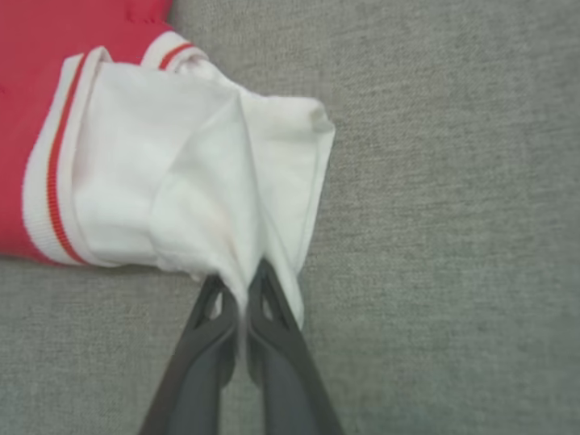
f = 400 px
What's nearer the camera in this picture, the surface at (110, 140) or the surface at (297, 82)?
surface at (110, 140)

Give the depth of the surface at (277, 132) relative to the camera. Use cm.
11.8

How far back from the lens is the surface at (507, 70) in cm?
12.5

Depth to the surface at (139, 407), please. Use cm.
11.9

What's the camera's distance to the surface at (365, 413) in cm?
10.7

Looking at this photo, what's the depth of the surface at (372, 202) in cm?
12.1

